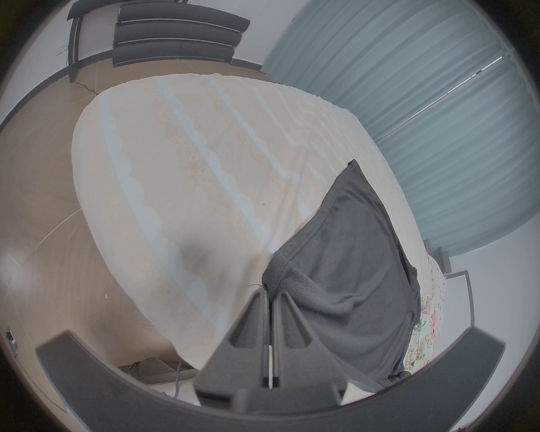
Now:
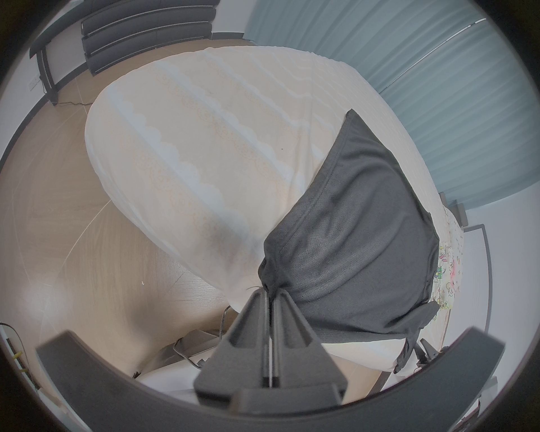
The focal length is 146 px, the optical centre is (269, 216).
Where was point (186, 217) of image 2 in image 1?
[140, 272]
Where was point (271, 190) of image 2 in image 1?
[240, 255]
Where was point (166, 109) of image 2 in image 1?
[146, 137]
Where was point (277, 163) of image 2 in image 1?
[254, 222]
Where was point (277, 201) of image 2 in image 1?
[245, 268]
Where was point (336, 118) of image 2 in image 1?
[330, 170]
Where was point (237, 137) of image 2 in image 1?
[214, 186]
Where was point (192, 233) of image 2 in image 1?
[145, 291]
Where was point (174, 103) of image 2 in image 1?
[157, 131]
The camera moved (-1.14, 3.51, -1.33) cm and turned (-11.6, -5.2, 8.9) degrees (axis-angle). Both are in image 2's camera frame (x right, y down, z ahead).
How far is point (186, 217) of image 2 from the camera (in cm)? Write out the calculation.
Same point in image 1: (140, 272)
Lens distortion: too large to triangulate
Depth ≈ 10.9 cm
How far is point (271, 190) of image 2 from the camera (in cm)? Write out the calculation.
Same point in image 1: (240, 255)
Lens distortion: small
With the camera's turn undone = (240, 255) rotated by (11.6, 5.2, -8.9) degrees = (258, 227)
Parallax in y = 227 − 190 = 37 px
Pixels from centre = 227 − 216 = 11 px
Depth = (focal length × move down − pixels from centre × move ahead) / parallax = (146 × 3.51 − 11 × (-1.33)) / 37 = (512.46 − (-14.63)) / 37 = 527.09 / 37 = 14.2 cm
